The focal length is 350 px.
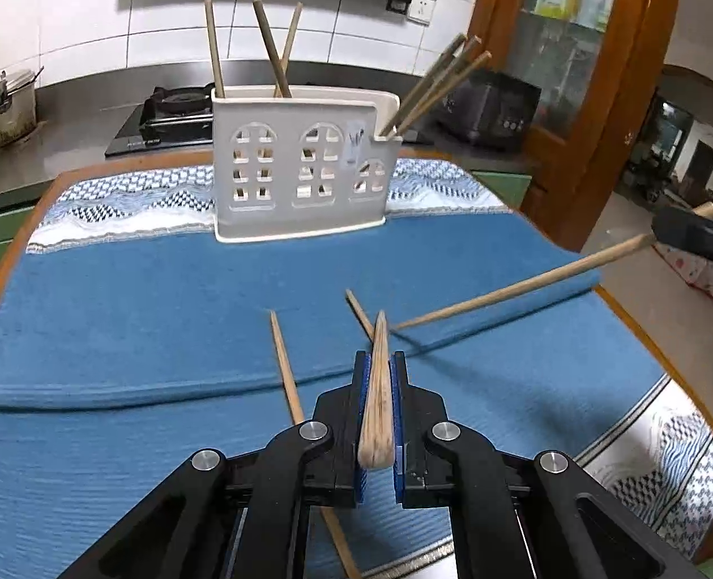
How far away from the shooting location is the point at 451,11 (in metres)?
0.935

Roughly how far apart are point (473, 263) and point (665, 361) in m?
0.297

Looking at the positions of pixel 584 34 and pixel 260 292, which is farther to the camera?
pixel 584 34

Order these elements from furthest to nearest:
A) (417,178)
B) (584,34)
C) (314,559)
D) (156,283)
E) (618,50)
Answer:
(584,34) → (618,50) → (417,178) → (156,283) → (314,559)

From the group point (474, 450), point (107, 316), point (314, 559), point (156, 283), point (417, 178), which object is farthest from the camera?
point (417, 178)

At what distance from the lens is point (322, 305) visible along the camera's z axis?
0.289 m

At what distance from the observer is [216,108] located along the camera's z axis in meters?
0.242

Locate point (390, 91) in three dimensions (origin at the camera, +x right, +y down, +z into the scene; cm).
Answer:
(11.1, -70.0, 109.0)

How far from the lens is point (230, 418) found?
0.207 m

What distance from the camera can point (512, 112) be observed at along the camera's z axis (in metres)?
0.793

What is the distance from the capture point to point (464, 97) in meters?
0.807

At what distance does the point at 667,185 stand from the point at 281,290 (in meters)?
6.560

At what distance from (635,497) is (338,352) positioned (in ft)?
0.918

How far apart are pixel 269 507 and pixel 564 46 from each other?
124.8cm

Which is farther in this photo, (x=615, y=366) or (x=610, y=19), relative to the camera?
(x=610, y=19)

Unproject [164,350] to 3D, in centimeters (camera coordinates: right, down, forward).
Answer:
(-13.9, 4.5, 22.3)

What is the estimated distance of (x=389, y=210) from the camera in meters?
0.432

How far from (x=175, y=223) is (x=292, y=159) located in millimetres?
153

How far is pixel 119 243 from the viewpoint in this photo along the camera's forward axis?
30.0cm

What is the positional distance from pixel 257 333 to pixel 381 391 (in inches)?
6.94

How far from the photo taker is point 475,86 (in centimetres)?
76.5

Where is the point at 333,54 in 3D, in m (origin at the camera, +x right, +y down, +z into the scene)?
(-0.088, -0.761, 0.950)

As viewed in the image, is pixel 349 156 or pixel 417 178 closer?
pixel 349 156
